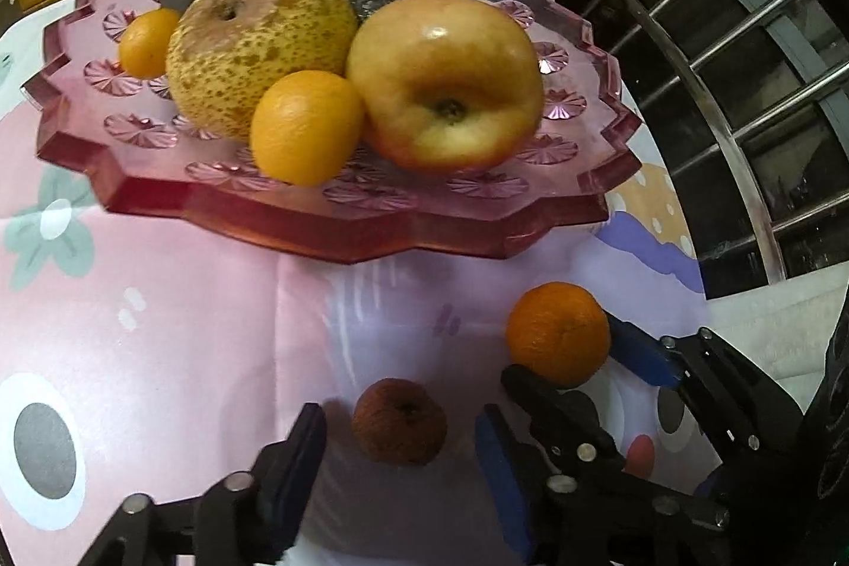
### If this photo were converted to a disparity image with closer points shown lighter, which would be lighter, the apple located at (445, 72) or the orange located at (557, 329)?
The apple.

### Rotate this image 180 degrees: would the apple then appear higher than the orange located at (557, 329)?
No.

### A horizontal line sweeps down the photo from the top edge. Which of the apple or the orange located at (557, 329) does it touch first?
The apple.

### Camera's view: is rightward or leftward the way to push the small brown wrinkled fruit located at (399, 426) so it ends up touching the orange located at (557, 329)?
Rightward.

### Suppose a bug flipped the camera feed horizontally. Would the small brown wrinkled fruit located at (399, 426) then show up to the left or right of the orange located at (557, 329)?
Right.

